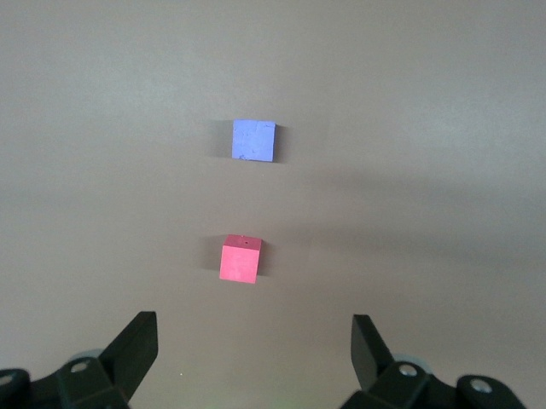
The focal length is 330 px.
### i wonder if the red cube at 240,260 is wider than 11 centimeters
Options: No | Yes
No

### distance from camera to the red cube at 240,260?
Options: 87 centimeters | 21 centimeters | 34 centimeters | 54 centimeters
54 centimeters

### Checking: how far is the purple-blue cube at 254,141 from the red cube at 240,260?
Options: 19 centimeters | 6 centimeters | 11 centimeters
19 centimeters

